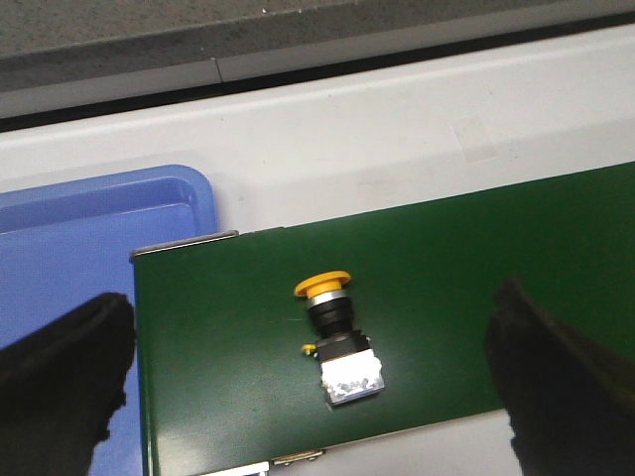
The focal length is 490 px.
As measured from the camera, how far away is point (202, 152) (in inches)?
18.17

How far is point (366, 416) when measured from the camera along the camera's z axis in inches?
11.88

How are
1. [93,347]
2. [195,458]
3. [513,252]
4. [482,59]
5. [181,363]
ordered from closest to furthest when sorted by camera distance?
[93,347], [195,458], [181,363], [513,252], [482,59]

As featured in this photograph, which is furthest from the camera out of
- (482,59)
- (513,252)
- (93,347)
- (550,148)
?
(482,59)

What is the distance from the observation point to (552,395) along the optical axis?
0.085 m

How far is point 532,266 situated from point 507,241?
23 mm

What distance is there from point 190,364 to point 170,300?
0.150ft

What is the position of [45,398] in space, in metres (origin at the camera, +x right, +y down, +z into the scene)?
(-0.043, 0.029, 0.077)

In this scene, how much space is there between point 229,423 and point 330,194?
214mm

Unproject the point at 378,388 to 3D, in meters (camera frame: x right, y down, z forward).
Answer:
(0.037, 0.107, 0.303)

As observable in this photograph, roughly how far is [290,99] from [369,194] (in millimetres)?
132

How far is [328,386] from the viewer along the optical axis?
11.88 inches

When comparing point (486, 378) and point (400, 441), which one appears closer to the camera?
point (486, 378)

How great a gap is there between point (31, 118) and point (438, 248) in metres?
0.404

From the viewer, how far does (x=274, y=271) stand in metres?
0.342

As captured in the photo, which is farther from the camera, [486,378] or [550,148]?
[550,148]

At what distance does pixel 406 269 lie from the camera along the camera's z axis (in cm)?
34.1

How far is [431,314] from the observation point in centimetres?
32.8

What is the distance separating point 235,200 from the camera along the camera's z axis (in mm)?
438

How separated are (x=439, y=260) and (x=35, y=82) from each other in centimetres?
36.9

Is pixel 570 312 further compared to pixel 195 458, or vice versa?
pixel 570 312

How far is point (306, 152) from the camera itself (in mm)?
462

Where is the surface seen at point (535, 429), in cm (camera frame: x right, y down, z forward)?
(4.0, 3.9, 8.9)
